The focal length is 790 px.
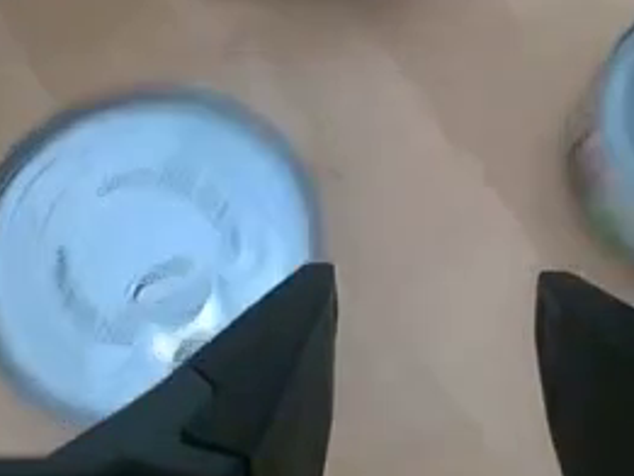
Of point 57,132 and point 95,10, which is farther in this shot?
point 95,10

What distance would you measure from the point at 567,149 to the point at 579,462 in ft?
0.517

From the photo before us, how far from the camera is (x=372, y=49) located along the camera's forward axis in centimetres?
24.3

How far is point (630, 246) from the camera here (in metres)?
0.216

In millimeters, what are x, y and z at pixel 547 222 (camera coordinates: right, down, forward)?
(69, -5, 230)

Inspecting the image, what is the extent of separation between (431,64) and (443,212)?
0.160 ft

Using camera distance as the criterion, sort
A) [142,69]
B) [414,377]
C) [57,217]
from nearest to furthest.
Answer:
[57,217], [414,377], [142,69]

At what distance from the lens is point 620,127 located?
0.661 ft

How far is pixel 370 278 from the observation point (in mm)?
224

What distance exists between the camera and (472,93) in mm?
241

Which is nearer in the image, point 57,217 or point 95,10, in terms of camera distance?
point 57,217

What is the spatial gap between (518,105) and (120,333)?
135 mm

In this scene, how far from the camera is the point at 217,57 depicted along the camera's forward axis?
9.49 inches

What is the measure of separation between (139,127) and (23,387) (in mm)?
66

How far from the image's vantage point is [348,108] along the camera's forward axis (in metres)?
0.238

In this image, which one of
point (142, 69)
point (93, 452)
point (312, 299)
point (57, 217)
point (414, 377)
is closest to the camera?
point (93, 452)

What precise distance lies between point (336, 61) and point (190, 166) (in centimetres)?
6.8

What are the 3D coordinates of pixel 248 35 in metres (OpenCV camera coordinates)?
(-0.021, -0.064, 0.243)

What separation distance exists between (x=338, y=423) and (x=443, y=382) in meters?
0.030

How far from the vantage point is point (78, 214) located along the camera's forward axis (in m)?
0.195

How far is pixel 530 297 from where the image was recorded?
224 millimetres

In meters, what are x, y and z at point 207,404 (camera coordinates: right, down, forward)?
(-0.009, 0.014, 0.069)

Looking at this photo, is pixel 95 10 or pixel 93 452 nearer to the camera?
pixel 93 452
